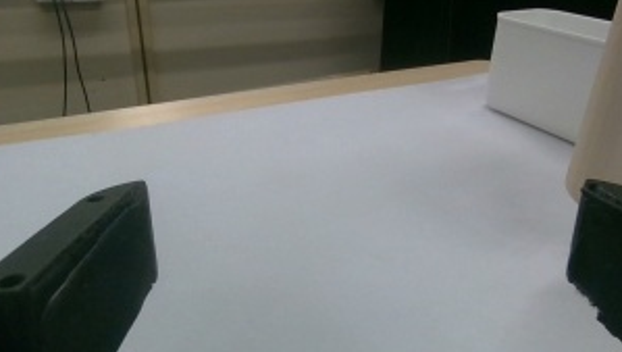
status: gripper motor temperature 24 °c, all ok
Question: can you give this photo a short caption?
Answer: gripper over a mostly empty table

Question: How distant is the surface at (406, 19) from the surface at (132, 136)?
Answer: The 3D distance between the surface at (132, 136) and the surface at (406, 19) comes to 124.2 cm.

Question: In three-dimensional space, how far apart are the bin near (543, 67) and the surface at (98, 51)?
Answer: Measured in 3D, the distance from the bin near (543, 67) to the surface at (98, 51) is 128.0 cm.

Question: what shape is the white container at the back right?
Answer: it's a rectangular box shape.

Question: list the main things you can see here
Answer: table, white bin, tan object, black gripper fingers, cables

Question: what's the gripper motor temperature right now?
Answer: 24 °c

